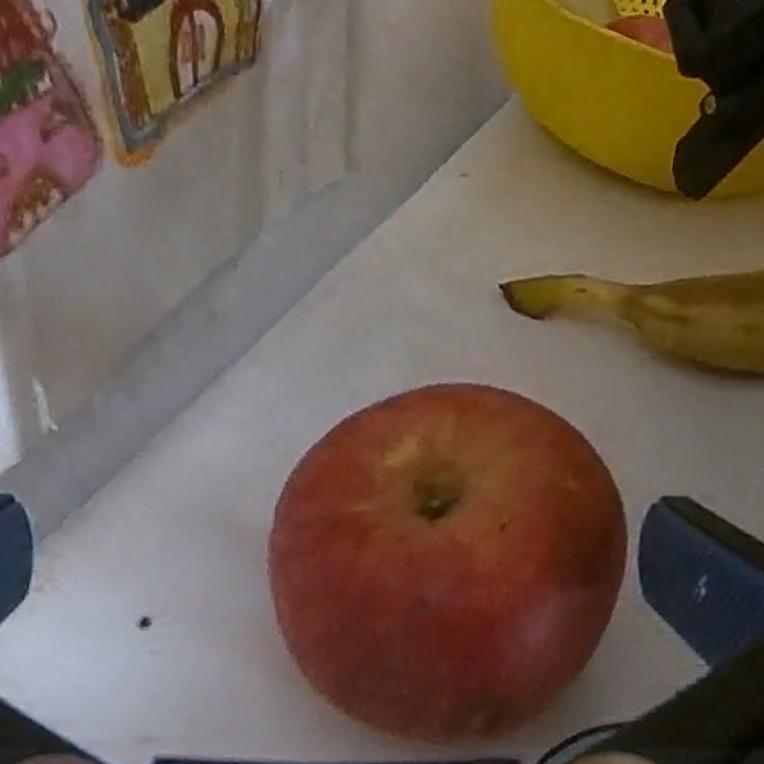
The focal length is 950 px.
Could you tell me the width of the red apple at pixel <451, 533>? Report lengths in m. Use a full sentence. The red apple at pixel <451, 533> measures 0.064 m across.
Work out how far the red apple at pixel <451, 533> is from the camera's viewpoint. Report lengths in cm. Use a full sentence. In camera coordinates, the red apple at pixel <451, 533> has a depth of 15.5 cm.
